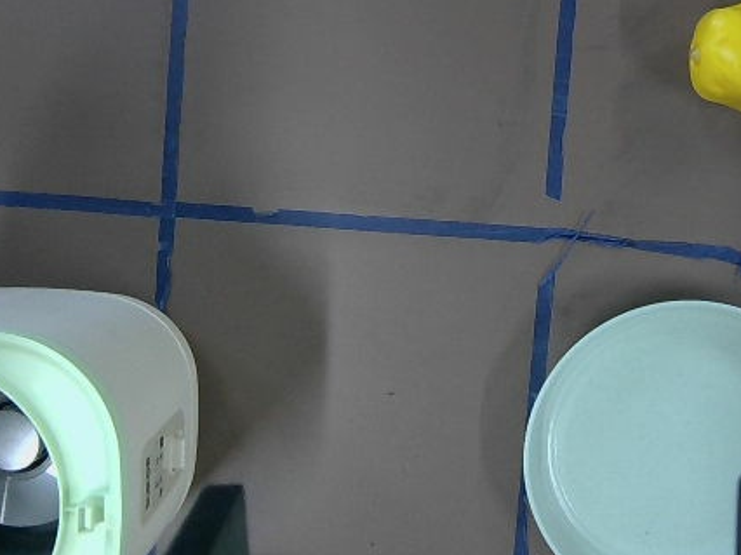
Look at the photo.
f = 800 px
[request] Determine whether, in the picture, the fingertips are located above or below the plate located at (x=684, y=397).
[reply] In the picture, the fingertips are below the plate located at (x=684, y=397).
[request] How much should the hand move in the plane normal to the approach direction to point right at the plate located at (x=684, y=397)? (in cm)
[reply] The gripper should go 15.0 centimeters to the right and 9.4 centimeters down.
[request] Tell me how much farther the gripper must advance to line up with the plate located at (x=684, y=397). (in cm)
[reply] Close to 34.1 centimeters.
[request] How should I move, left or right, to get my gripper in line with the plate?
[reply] Hmm, right.
